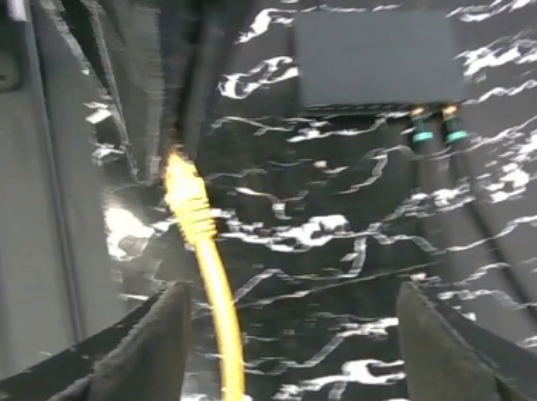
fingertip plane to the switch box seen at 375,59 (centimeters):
37.5
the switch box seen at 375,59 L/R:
right
